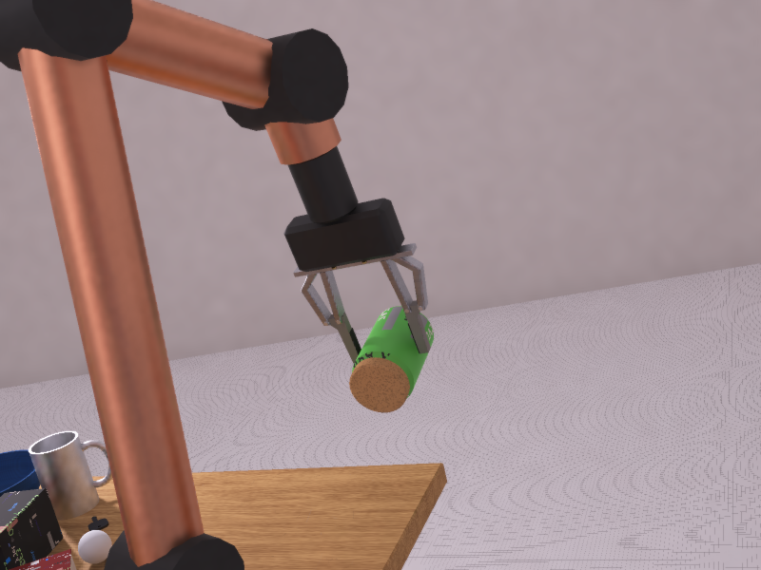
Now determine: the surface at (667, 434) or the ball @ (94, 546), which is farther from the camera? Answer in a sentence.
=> The surface at (667, 434) is more distant.
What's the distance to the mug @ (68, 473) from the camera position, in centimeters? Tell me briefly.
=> 129.4cm from the camera.
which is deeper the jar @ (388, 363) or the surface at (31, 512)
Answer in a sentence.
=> That would be the surface at (31, 512).
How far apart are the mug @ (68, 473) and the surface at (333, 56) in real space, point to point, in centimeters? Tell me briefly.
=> Best guess: 72.9cm.
